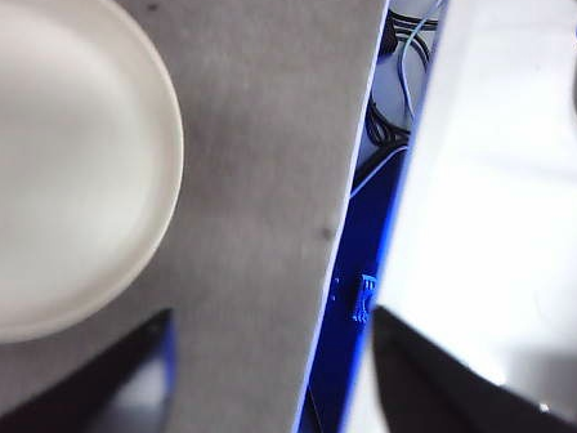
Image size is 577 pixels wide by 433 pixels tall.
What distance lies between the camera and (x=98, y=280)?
318 mm

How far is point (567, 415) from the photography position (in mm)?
323

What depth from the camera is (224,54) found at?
0.33 metres

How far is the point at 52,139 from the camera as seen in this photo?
0.32 m

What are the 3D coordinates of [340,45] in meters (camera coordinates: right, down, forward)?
(0.029, -0.095, 0.326)

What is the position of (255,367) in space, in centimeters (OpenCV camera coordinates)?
(-1.8, 8.5, 32.8)

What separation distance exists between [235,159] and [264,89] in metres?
0.04

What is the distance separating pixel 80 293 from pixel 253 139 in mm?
127

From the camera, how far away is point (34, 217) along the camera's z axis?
32.0cm

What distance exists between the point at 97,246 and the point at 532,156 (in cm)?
24.3

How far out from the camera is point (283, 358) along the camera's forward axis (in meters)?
0.33

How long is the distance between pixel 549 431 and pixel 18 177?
12.06 inches

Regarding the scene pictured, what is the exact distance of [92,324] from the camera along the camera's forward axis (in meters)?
0.33

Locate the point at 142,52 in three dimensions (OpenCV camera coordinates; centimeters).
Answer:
(-7.8, -8.7, 30.8)

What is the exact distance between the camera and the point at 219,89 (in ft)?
1.07

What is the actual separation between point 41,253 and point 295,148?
152 millimetres

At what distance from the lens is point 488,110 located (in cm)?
32.3

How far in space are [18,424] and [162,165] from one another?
242mm
